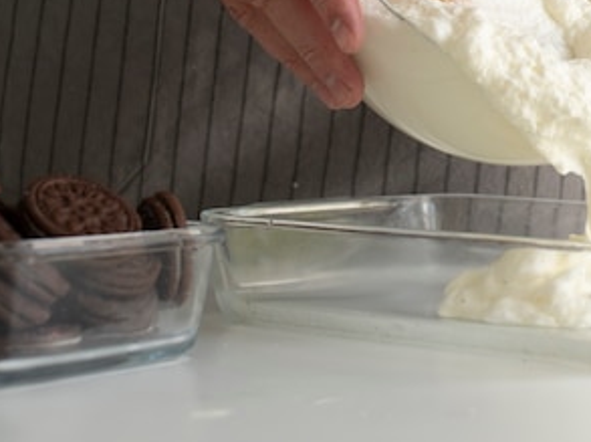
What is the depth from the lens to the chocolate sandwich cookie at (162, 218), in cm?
53.3
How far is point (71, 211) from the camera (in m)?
0.522
